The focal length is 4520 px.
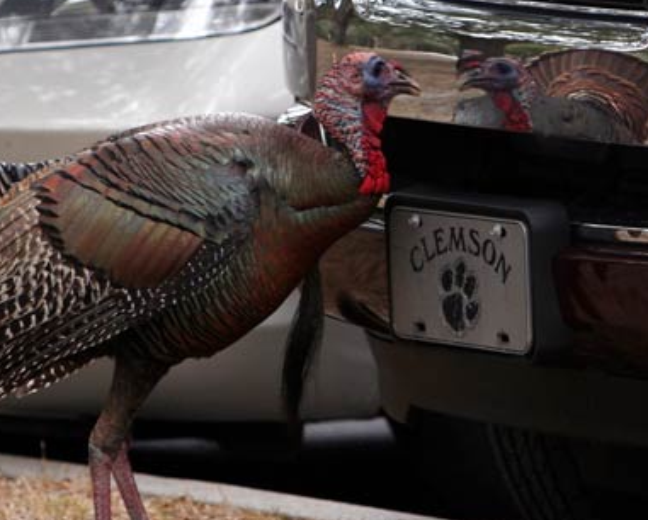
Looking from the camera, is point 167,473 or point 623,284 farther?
point 167,473

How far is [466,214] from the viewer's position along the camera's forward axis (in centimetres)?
791

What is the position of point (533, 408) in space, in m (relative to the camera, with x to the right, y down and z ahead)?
(0.39, 0.28, 8.48)

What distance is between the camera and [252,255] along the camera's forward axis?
7.82 m

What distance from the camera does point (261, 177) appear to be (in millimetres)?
7869

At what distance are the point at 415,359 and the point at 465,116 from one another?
901 millimetres

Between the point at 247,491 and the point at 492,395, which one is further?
the point at 247,491

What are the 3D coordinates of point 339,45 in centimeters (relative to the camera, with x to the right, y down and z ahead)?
(3, -40, 842)

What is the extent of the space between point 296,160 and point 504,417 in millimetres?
897

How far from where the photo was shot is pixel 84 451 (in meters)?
12.2

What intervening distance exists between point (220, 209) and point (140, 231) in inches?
5.8

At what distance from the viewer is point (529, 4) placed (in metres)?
8.04

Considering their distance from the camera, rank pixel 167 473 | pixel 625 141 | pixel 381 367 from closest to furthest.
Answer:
1. pixel 625 141
2. pixel 381 367
3. pixel 167 473

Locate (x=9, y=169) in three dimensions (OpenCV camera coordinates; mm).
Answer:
(-601, -174, 8621)

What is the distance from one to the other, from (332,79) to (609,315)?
2.31 feet

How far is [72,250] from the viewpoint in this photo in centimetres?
786

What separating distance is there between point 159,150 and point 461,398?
3.31ft

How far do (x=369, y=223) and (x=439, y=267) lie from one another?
36 centimetres

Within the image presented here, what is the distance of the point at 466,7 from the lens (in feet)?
26.7

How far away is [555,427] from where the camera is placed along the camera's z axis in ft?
27.9

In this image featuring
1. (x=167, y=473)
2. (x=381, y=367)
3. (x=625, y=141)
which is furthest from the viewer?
(x=167, y=473)

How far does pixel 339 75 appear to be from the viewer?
8004 millimetres

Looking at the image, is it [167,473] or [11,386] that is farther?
[167,473]
